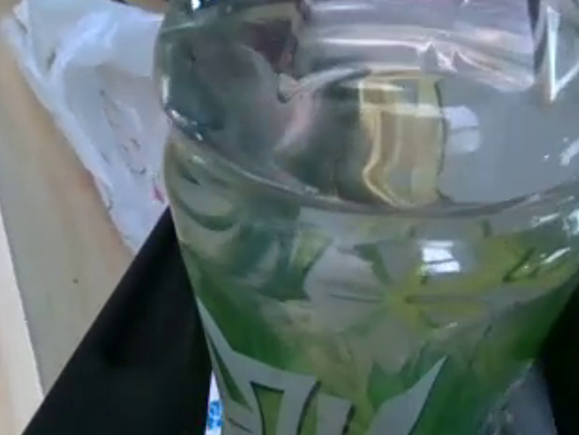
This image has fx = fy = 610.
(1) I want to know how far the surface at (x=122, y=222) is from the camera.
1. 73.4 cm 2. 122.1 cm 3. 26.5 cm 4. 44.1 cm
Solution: 4
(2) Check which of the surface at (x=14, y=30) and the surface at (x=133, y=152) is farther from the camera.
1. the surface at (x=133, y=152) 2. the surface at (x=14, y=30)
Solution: 1
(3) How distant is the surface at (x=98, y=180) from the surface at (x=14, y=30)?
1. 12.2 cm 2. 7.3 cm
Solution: 1
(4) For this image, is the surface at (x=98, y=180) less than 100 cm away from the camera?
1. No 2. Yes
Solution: 2
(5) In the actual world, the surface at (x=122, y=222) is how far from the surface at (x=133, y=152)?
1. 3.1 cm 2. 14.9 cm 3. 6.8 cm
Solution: 2
